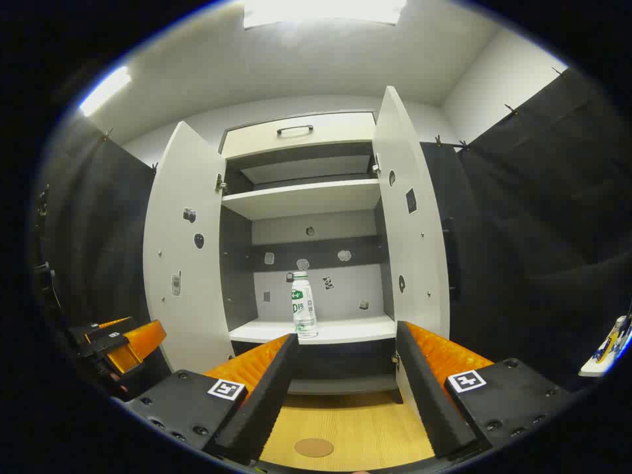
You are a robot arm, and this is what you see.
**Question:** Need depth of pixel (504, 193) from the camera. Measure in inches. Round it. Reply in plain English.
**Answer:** The camera is 31 in from pixel (504, 193).

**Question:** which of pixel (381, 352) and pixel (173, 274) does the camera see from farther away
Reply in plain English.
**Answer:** Pixel (381, 352) is deeper.

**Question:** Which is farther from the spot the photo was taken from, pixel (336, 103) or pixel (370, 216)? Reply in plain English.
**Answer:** I'd go with pixel (336, 103).

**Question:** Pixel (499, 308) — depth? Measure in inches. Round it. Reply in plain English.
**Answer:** 30 in from the camera.

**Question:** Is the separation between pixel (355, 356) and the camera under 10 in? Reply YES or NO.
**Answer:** NO

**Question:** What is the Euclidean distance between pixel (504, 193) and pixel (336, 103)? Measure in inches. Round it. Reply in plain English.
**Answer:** Best guess: 71 in.

